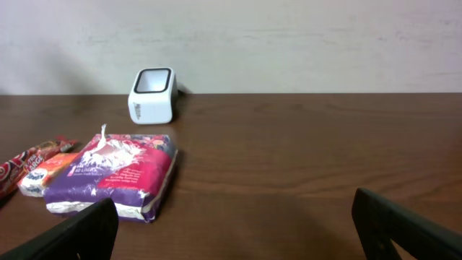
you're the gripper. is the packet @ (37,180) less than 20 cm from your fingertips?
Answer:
No.
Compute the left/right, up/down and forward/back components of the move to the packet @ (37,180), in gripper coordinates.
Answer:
Left: 25.9 cm / down: 12.2 cm / forward: 18.3 cm.
